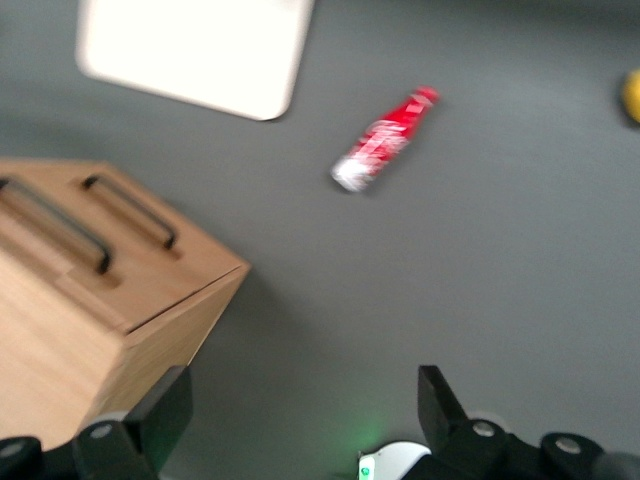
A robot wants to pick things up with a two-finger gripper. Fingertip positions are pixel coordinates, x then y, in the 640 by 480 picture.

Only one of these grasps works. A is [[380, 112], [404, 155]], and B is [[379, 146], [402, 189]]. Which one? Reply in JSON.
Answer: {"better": "A", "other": "finger_hits_object"}

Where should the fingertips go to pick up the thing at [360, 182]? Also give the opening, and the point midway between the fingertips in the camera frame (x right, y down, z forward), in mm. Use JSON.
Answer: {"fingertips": [[370, 121], [404, 153]], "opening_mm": 72, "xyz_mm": [98, -161, 598]}

